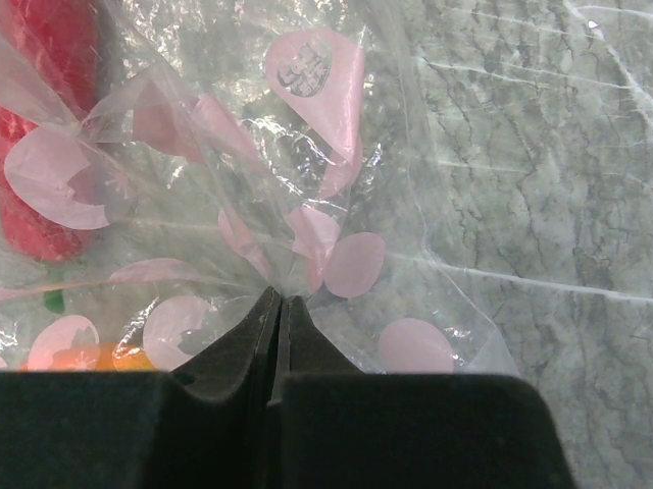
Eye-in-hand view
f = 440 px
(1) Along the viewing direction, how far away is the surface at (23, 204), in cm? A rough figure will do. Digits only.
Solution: 15
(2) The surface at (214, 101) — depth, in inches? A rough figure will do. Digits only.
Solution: 6
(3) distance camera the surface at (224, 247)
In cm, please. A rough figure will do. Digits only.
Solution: 17
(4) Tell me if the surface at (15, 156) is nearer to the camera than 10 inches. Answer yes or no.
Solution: Yes
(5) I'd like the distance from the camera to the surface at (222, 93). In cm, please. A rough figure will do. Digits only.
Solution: 16
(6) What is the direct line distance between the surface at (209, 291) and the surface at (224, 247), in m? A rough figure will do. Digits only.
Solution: 0.02
